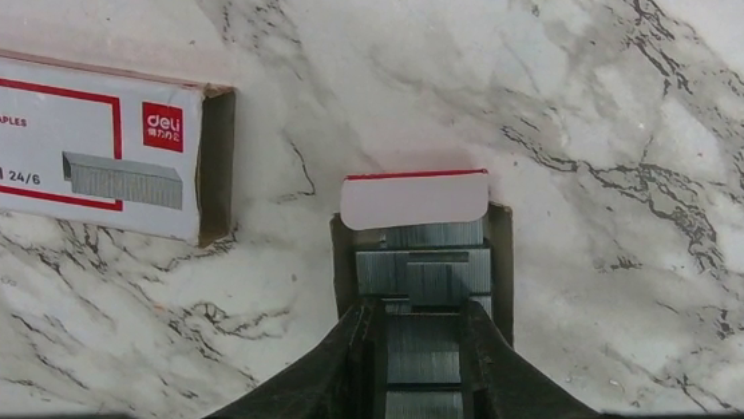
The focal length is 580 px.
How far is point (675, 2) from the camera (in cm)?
13.1
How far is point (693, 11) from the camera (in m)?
0.132
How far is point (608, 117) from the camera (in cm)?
14.0
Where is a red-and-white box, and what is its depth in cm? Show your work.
Location: (48, 137)
Edge pixels: (49, 215), (74, 65)
Size in the image = sqrt((74 - 49)**2 + (215 - 65)**2) = 152 px
True size ~ 3.6 cm
Depth = focal length * true size / size in the image = 580 * 3.6 / 152 = 13.7 cm
